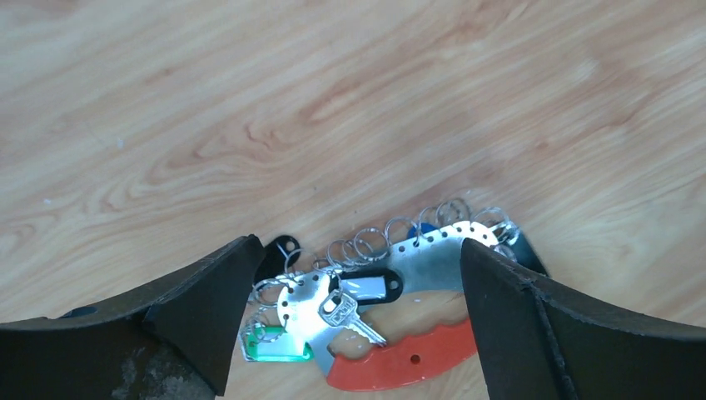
distance left right from fingers to the green tag? Report lengths in inches.
left 1.8
